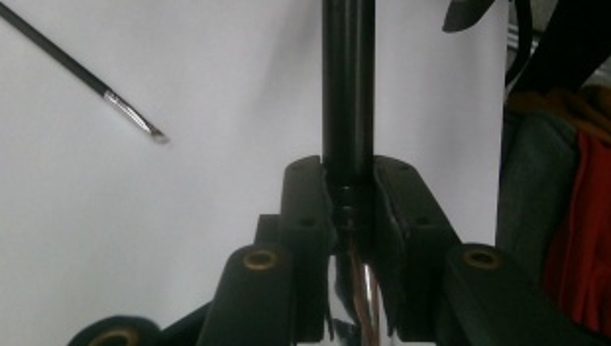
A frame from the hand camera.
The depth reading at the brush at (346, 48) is 80 millimetres.
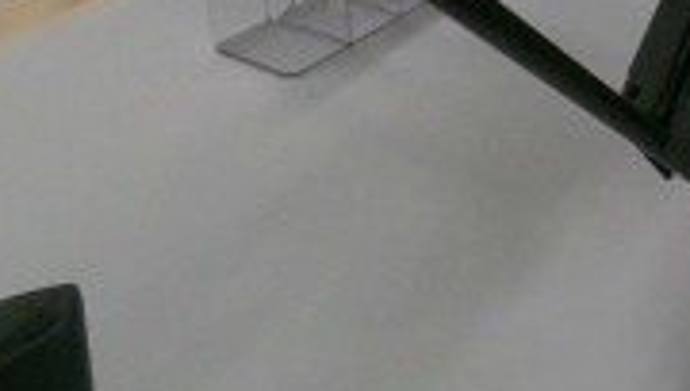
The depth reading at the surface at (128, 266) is 301 millimetres.
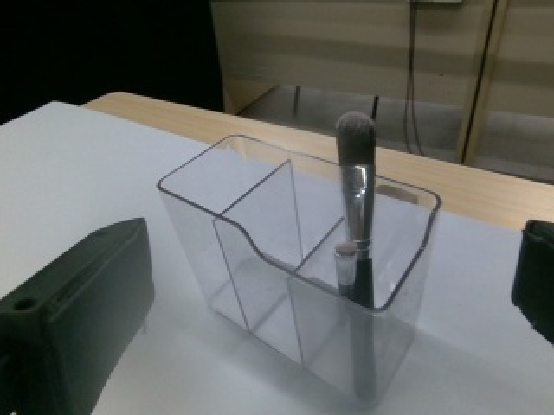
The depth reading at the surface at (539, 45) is 1076 millimetres.
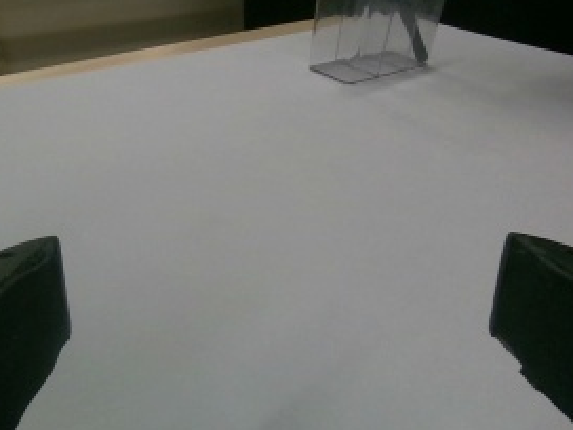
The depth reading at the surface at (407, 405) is 176 millimetres.
